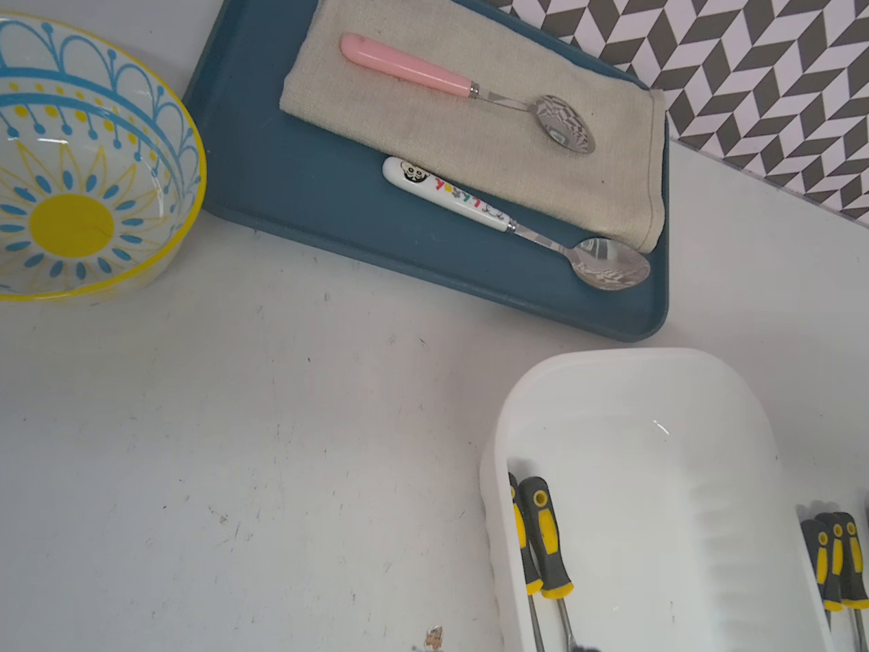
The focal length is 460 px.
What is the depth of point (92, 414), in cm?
22.3
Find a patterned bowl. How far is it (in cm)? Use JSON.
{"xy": [1, 156], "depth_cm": 22.7}
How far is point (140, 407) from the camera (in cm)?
23.0
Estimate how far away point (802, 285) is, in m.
0.434
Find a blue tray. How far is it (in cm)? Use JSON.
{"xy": [298, 181], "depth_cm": 28.6}
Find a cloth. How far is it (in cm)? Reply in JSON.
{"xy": [480, 144], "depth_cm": 32.5}
